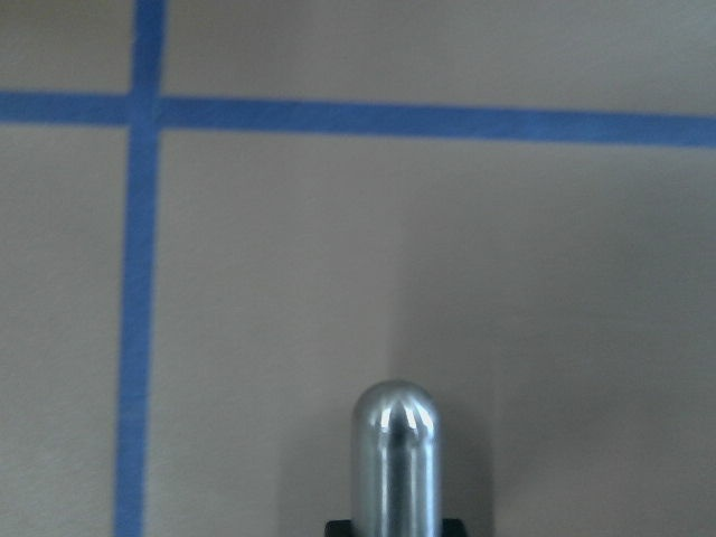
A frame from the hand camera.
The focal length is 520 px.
Operator: What distance separates the point at (361,511) from the camera?
Robot: 15 cm
Operator: Distance of the point at (216,229) from the lens?
Robot: 16 cm
Operator: Now find how far the point at (216,229) is from the point at (54,305).
Robot: 5 cm
